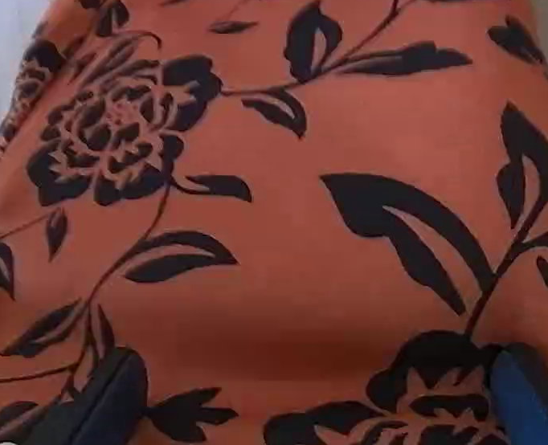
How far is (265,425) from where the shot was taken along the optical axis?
0.119 metres

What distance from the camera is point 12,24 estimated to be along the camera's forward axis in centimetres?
41.6

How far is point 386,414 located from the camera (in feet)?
0.379

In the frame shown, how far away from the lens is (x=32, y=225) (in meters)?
0.174

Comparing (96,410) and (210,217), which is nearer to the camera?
(96,410)

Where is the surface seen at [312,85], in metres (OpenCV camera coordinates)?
(0.012, -0.046, 0.164)

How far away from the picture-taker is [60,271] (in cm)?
15.8

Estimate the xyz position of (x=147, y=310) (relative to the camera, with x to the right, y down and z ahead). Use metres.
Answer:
(-0.036, 0.025, 0.139)

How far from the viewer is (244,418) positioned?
12.1cm

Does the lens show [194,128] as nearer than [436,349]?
No

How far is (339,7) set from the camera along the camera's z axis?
7.15 inches

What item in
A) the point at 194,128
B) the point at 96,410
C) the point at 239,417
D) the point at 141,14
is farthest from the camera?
the point at 141,14

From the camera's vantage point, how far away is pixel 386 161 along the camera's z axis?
5.42 inches

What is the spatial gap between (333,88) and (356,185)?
0.041 m

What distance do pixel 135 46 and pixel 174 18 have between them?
0.075ft

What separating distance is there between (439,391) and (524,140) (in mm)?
72

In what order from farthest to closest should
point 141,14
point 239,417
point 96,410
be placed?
point 141,14, point 239,417, point 96,410

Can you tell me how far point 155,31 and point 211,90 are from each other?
0.204 feet

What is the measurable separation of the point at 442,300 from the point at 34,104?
0.205m

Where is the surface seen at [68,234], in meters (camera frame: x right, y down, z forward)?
(-0.072, 0.005, 0.165)

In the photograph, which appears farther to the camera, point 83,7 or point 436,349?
point 83,7

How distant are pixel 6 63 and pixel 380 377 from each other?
0.402 m

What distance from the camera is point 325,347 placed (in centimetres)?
12.4
